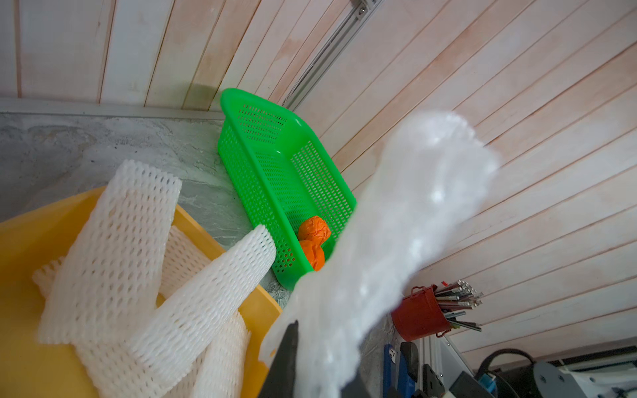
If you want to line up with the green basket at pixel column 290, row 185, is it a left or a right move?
left
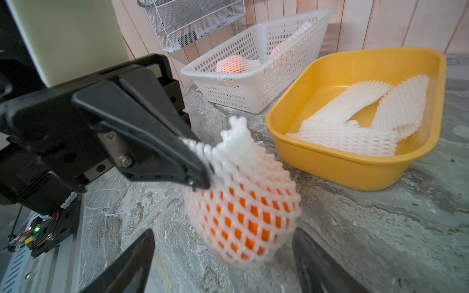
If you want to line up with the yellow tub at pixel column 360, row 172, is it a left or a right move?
right
